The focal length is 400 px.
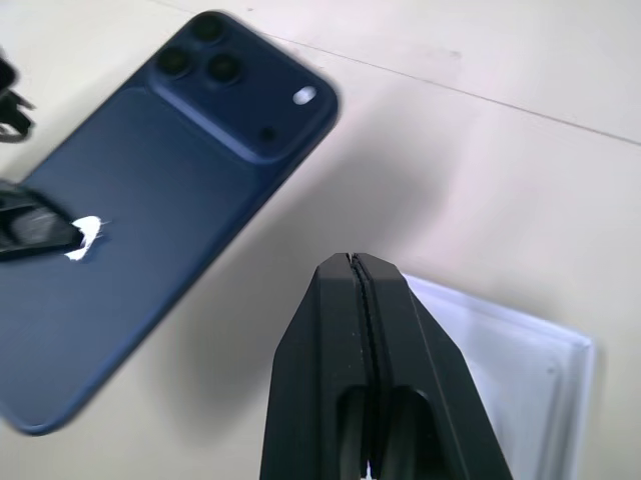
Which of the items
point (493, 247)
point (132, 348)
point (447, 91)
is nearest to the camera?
point (132, 348)

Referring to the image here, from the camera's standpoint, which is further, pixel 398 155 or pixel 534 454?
pixel 398 155

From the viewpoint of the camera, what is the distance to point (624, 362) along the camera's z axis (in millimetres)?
143

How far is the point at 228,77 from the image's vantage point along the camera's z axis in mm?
150

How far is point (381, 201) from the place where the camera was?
0.689ft

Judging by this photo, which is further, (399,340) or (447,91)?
(447,91)

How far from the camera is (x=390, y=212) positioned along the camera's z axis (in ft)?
0.674

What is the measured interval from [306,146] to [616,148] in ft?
0.522

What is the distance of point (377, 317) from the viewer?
0.069 metres

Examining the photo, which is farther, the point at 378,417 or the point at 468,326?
the point at 468,326

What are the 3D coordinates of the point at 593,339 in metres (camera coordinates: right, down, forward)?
(0.106, 0.038, 0.149)

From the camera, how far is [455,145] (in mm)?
218

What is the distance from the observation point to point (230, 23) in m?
0.157

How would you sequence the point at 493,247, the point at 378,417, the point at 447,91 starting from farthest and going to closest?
the point at 447,91 → the point at 493,247 → the point at 378,417

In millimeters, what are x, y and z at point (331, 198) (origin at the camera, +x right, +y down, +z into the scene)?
(9, -23, 218)

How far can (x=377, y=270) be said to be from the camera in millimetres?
81

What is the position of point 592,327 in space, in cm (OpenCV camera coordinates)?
(10.7, 3.4, 15.1)

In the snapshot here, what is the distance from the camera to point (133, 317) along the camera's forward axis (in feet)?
0.425

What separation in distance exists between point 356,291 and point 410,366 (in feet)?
0.062

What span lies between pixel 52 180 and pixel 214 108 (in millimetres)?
67

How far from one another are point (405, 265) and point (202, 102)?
11.3cm

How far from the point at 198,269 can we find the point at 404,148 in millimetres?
142

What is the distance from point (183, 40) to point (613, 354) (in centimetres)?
20.4
